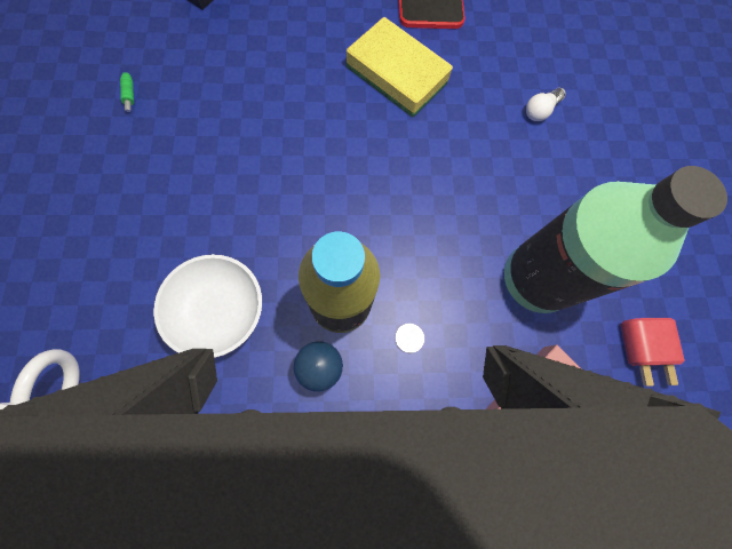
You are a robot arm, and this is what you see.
Input: What's the distance from my viewpoint to the surface at (9, 169)?
[A] 66.1 cm
[B] 36.7 cm
Output: B
Input: Which has more distance from the camera: the plug at (653, 347) or the bulb at (543, 104)?
[A] the plug
[B] the bulb
Output: B
Input: What depth would a depth sensor at the camera report for the bottle at (339, 273)?
[A] 14.1 cm
[B] 21.8 cm
Output: B
Input: Is the camera more than 27 cm away from the bowl at (208, 304)?
[A] No
[B] Yes
Output: B
